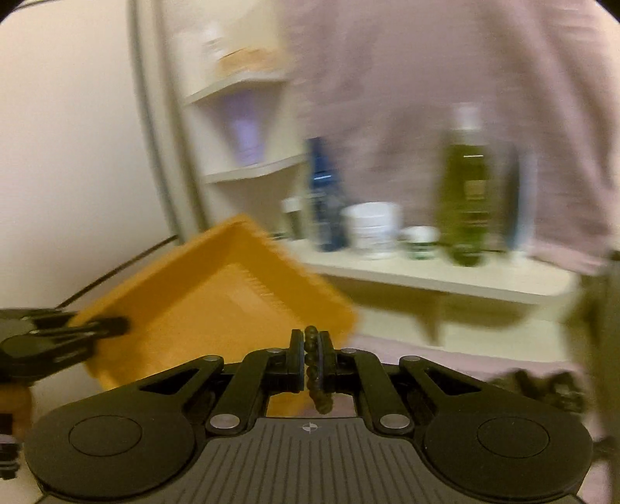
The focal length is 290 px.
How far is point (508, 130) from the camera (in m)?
0.233
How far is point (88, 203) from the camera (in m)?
0.413
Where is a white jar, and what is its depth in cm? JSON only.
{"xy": [373, 225], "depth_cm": 32.7}
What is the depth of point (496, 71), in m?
0.204
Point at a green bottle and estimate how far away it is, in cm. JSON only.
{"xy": [464, 196], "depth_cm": 26.5}
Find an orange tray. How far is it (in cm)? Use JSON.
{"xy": [229, 294], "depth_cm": 37.0}
